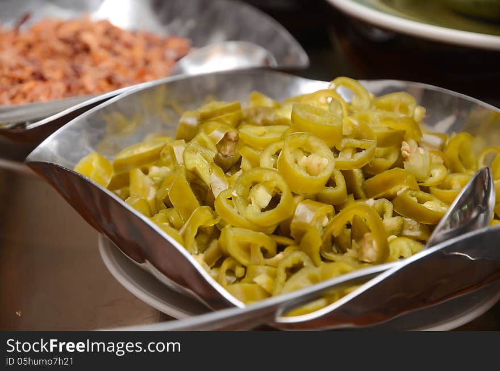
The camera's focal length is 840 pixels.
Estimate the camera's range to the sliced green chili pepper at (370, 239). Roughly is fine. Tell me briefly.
Estimated at 368 millimeters.
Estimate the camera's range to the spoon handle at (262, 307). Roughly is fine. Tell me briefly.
Estimated at 319 millimeters.
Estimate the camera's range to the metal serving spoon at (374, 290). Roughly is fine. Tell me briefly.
Estimated at 338 millimeters.
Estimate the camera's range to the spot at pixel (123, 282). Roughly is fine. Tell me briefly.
Estimated at 401 millimeters.
